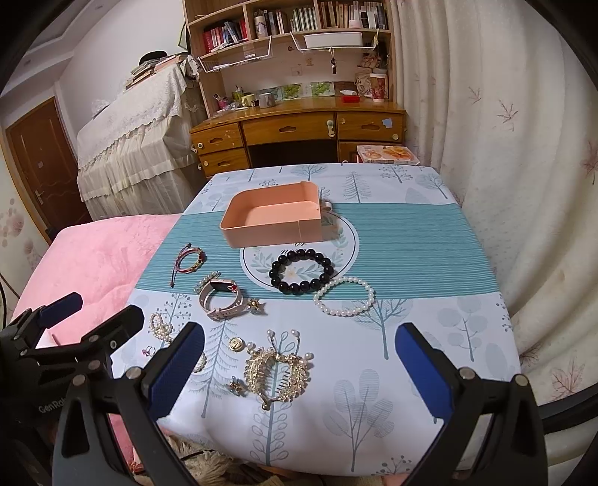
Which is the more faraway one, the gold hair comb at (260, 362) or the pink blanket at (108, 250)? pink blanket
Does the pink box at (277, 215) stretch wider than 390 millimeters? no
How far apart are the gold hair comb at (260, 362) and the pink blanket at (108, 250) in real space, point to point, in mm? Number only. 891
